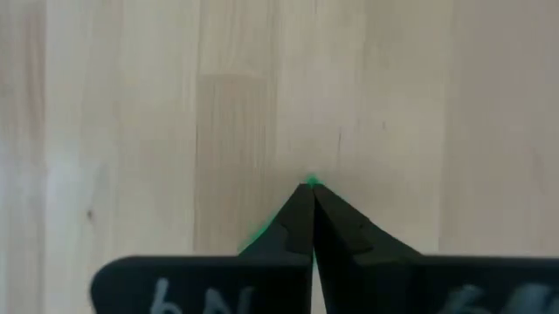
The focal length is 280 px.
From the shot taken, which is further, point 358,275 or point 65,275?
point 65,275

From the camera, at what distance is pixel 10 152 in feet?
0.555

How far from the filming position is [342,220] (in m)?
0.078

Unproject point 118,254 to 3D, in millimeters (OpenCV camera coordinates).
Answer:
(-93, 57, 162)

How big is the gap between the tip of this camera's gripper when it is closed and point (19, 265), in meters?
0.186

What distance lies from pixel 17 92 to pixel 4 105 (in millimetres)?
12

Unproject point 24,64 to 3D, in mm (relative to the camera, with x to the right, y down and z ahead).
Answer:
(-153, -55, 168)

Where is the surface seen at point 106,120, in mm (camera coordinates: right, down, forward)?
(-100, -20, 163)

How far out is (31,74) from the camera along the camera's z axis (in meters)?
0.168

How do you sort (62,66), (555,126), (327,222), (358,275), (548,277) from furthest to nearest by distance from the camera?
1. (62,66)
2. (555,126)
3. (327,222)
4. (358,275)
5. (548,277)

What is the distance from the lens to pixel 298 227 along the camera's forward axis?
0.242 ft

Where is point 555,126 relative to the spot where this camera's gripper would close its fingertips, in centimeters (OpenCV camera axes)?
(13.5, -3.3, 3.7)

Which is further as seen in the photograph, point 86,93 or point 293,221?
point 86,93

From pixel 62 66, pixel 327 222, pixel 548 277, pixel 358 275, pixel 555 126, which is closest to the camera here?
pixel 548 277

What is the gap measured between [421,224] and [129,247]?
16.5 cm

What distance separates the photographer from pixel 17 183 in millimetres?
169

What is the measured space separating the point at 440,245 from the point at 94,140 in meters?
0.205

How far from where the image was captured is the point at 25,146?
168mm

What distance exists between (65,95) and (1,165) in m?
0.059

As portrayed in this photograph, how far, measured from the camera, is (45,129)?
16.7 cm

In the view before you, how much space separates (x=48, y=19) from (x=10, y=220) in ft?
0.407

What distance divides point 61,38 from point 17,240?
0.125 metres

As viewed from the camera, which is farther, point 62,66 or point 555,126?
point 62,66

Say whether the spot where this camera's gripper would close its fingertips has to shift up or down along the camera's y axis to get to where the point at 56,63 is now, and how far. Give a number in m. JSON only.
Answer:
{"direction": "up", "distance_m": 0.074}

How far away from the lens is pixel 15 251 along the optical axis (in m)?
0.170

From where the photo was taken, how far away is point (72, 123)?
165mm

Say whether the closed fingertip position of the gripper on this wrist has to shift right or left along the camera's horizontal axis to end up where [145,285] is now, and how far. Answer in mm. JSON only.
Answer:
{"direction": "left", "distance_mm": 27}
